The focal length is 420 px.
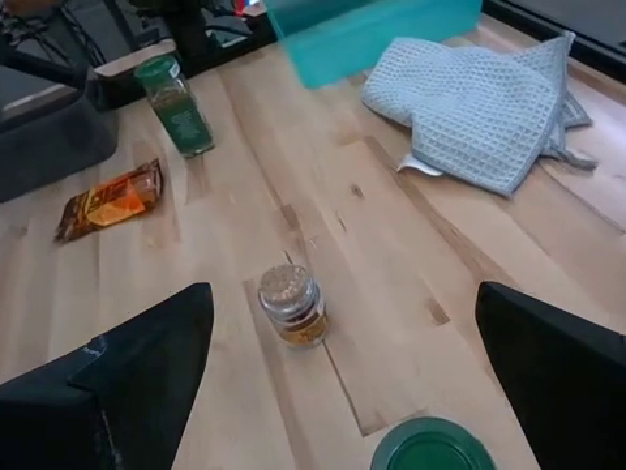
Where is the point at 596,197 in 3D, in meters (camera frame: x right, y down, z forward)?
(0.224, -0.029, 0.329)

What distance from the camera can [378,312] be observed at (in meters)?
0.313

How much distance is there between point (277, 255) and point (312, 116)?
7.89 inches

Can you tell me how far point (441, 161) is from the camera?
1.227 feet

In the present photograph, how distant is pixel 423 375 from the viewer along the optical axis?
0.906ft

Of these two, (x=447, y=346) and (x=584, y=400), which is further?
(x=447, y=346)

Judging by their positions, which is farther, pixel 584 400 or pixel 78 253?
pixel 78 253

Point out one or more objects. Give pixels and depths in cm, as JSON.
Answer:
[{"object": "tiny grey-lidded jar", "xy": [292, 307], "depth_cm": 27.3}, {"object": "green-capped jar", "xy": [428, 448], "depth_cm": 15.1}]

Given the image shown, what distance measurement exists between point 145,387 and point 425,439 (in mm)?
119

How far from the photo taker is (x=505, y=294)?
0.095m

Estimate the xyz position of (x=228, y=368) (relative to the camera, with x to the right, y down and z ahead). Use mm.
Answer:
(-62, 99, 314)

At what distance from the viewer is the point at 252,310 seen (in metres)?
0.342

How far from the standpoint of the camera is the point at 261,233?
0.395 m

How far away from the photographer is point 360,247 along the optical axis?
356 mm

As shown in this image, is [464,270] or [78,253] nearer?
[464,270]

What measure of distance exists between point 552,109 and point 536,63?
3.00 inches

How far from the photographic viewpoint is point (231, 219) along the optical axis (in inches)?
16.41

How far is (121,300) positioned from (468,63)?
1.363 ft
